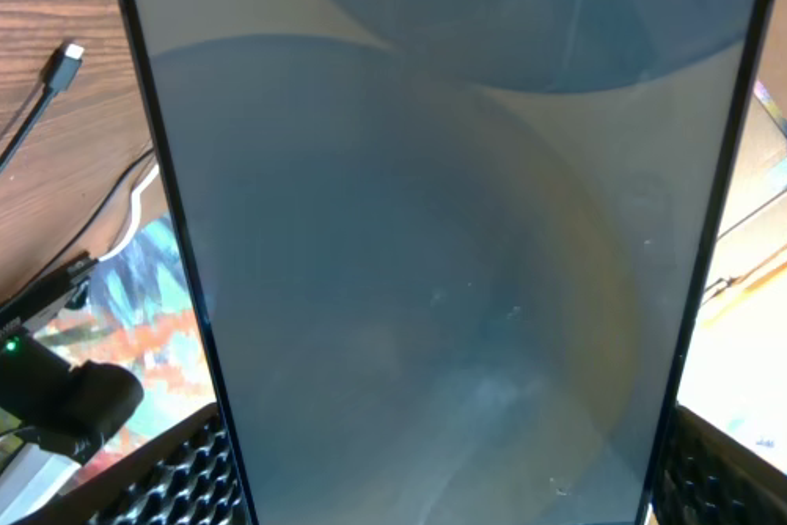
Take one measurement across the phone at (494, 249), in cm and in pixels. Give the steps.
True size ≈ 7.6 cm
Edge pixels: (181, 249), (710, 249)
Apparent size = 710 - 181 = 529 px
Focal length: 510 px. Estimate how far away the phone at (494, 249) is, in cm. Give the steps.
Distance from the camera = focal length · true size / apparent size = 510 · 7.6 / 529 = 7.3 cm
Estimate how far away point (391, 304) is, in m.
0.077
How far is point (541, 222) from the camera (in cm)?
7.2
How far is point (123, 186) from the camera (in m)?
0.533
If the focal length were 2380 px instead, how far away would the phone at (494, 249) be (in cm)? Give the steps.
Distance from the camera = focal length · true size / apparent size = 2380 · 7.6 / 529 = 34.2 cm
